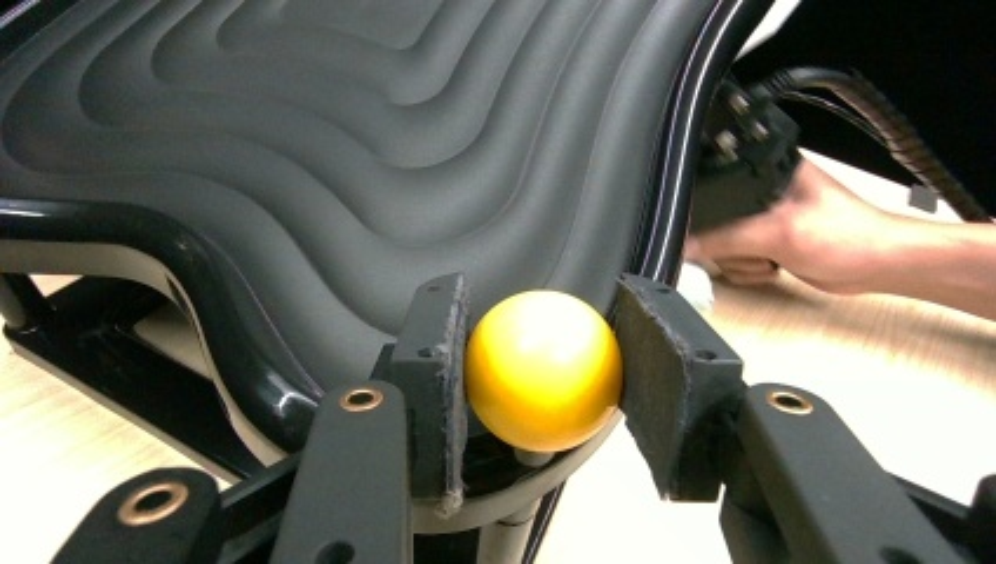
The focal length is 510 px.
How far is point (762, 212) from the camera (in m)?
0.267
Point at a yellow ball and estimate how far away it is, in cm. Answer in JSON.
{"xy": [543, 358], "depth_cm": 8.8}
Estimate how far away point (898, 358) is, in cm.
30.6
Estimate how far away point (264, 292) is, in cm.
12.9
